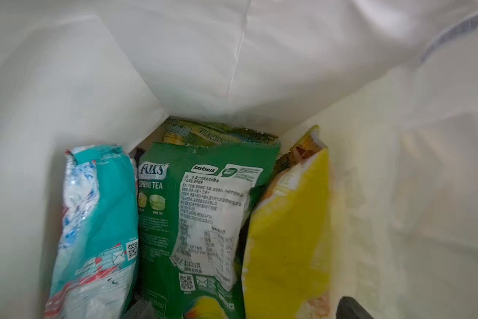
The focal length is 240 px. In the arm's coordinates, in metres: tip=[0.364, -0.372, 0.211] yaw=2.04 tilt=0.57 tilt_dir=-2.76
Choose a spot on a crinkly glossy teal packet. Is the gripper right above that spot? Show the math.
Crinkly glossy teal packet: pixel (96, 233)
Where the gripper would land: (237, 274)
Gap right in the picture ≈ -0.090 m
Gap up in the picture ≈ 0.022 m
Picture right, in the arm's axes = (cos(yaw), sin(yaw)) = (cos(2.04), sin(2.04)) = (-0.452, 0.892)
Picture up, in the arm's axes = (-sin(yaw), cos(yaw)) = (-0.892, -0.452)
Move = gap right * picture right + gap up * picture up = -0.090 * (-0.452, 0.892) + 0.022 * (-0.892, -0.452) = (0.021, -0.090) m
Target = tip + move = (0.364, -0.372) + (0.021, -0.090) = (0.385, -0.462) m
Distance to move = sqrt(0.021^2 + (-0.090)^2) = 0.092 m
Lined up (within 0.02 m)? 0.092 >= 0.02, so no
